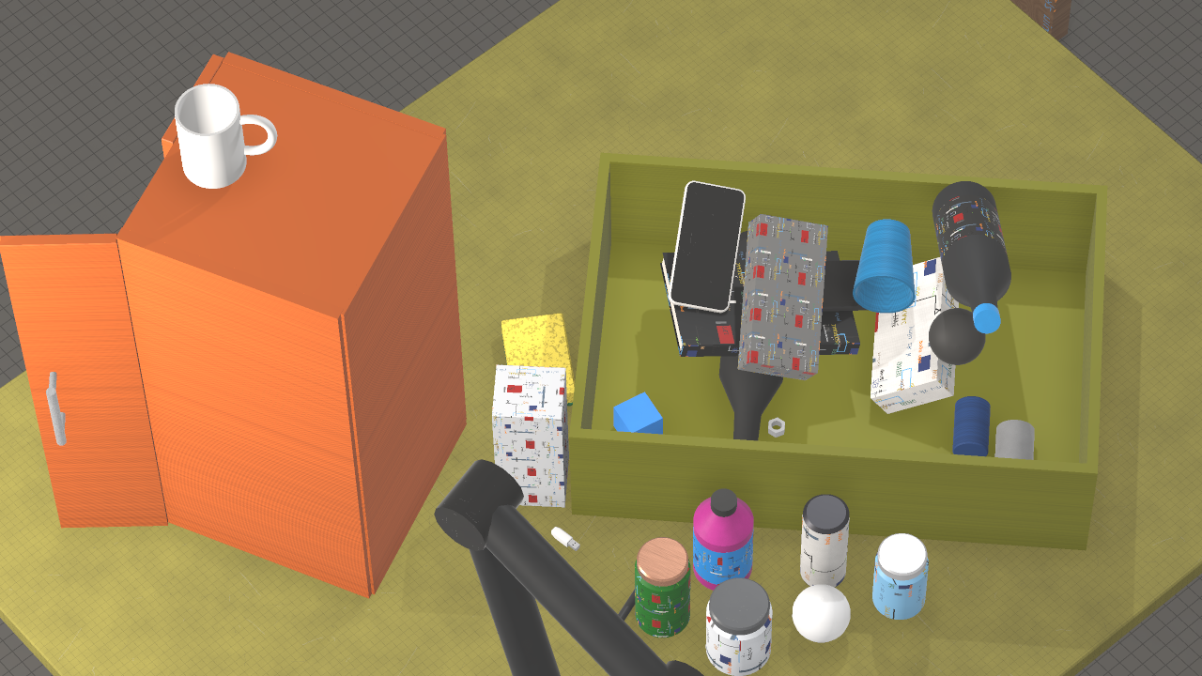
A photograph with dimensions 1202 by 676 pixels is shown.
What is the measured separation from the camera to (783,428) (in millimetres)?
5295

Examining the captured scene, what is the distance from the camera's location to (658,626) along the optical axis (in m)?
5.128

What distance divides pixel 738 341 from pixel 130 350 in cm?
74.1

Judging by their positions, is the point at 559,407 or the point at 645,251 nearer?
the point at 559,407

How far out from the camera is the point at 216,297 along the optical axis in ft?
15.663

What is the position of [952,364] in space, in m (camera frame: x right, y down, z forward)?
(0.411, 0.031, 5.246)

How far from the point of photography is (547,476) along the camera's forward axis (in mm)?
5198

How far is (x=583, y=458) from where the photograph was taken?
5.143 m

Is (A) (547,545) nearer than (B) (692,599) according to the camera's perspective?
Yes

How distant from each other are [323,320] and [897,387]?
0.851m

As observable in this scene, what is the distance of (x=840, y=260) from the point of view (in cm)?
532.7

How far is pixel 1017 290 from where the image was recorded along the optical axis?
17.751 ft

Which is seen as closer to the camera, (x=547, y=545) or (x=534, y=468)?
(x=547, y=545)

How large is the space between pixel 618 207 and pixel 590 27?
34.1 centimetres

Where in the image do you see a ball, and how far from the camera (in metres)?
(956, 337), 5.212 metres

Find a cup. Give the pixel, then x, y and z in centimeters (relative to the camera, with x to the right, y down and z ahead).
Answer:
[886,268], at (33.3, -8.1, 524.8)

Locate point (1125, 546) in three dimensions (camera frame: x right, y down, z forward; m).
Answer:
(0.609, 0.243, 5.214)

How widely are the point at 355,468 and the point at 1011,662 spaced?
795mm

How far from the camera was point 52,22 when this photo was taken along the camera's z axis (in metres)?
6.830
